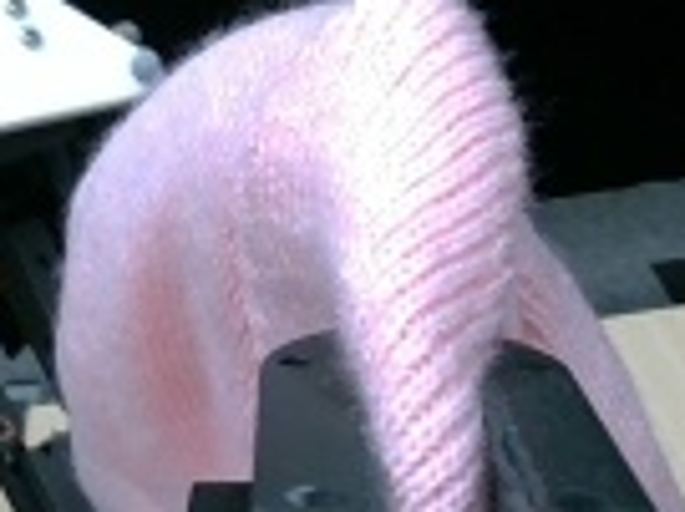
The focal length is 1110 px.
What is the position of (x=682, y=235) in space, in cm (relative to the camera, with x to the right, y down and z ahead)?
(49.4, -2.7, 163.7)

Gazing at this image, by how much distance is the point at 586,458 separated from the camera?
7.8 centimetres

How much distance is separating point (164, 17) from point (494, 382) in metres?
1.108

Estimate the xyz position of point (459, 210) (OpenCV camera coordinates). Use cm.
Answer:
(0.9, -0.3, 8.8)

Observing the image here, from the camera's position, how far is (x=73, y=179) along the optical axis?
0.270m

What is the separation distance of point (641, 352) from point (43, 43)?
1.581 feet

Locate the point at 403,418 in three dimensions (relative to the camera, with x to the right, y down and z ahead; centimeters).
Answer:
(0.5, 1.2, 8.4)

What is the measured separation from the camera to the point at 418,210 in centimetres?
8.8

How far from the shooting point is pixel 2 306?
0.290 meters

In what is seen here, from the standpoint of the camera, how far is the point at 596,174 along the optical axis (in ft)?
4.804

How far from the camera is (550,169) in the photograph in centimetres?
143.7

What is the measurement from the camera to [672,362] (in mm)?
629

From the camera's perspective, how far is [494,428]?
8.4 centimetres

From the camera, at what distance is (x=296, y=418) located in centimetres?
8.5
